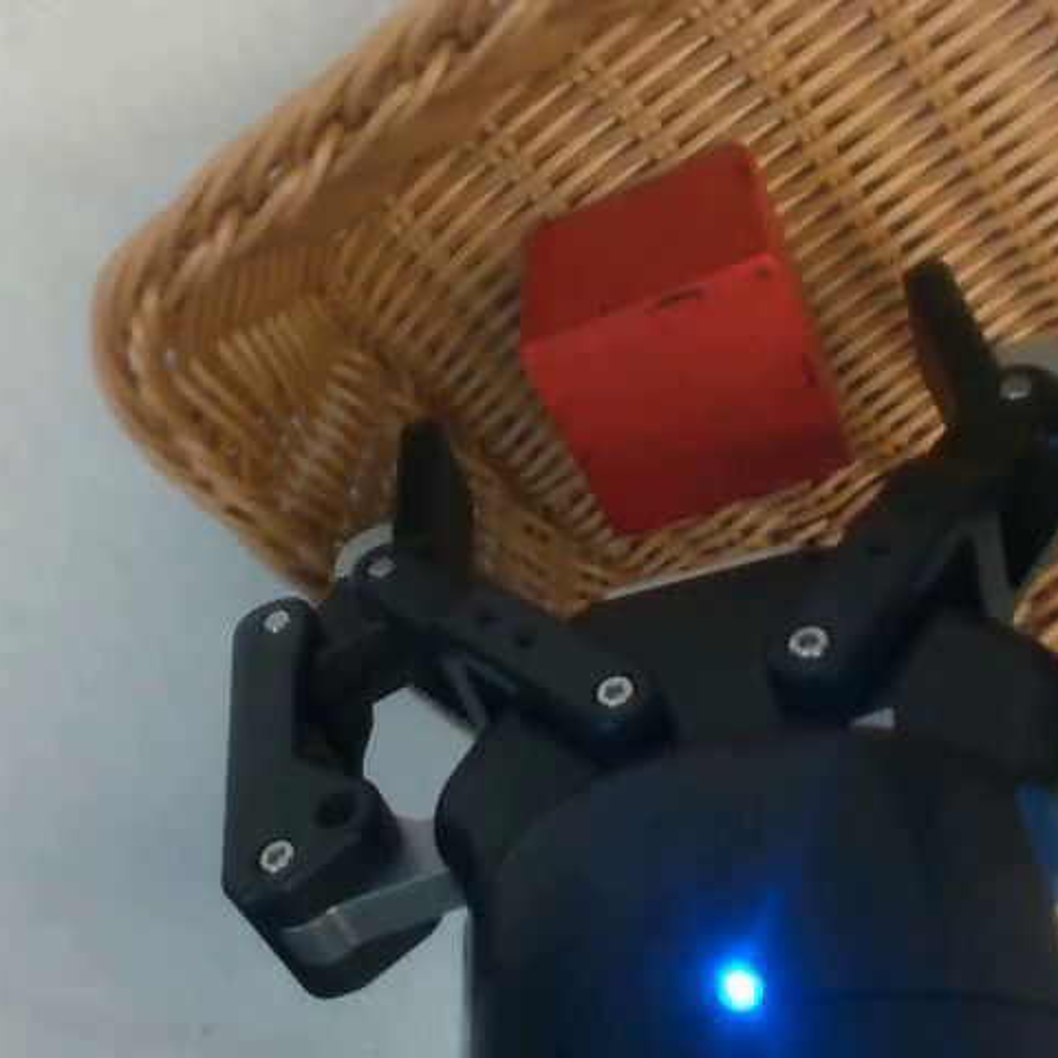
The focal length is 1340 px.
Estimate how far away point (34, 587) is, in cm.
37.4
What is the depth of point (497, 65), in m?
0.224
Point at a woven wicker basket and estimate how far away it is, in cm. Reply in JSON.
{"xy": [316, 303], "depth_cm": 29.4}
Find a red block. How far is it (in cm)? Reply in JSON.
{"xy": [673, 358], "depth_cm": 23.9}
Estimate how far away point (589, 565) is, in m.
0.341
